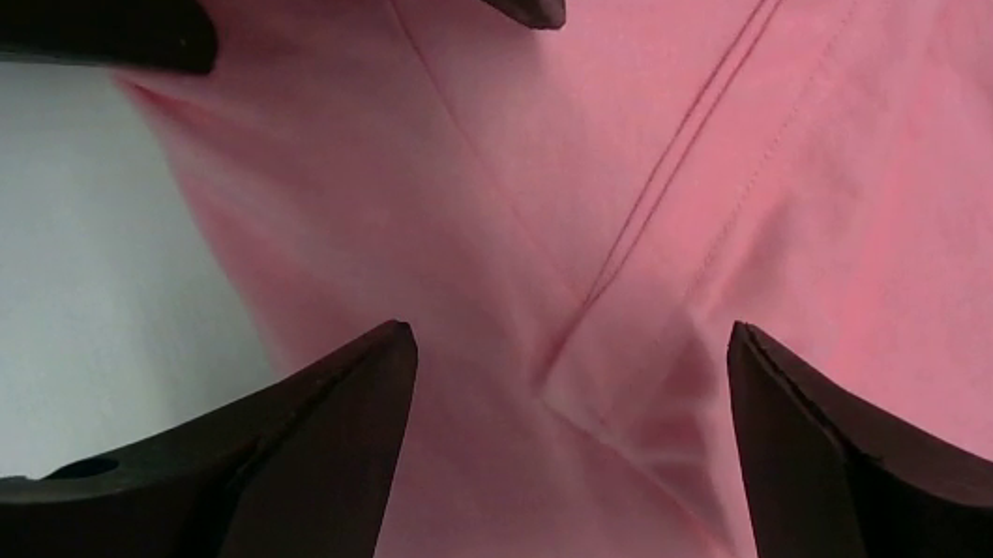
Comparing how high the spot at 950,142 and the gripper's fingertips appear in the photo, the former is higher.
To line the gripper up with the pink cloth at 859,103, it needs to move 7.4 cm to the right.
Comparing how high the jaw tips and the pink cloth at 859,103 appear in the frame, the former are lower.
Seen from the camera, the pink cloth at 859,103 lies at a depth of 19.3 cm.
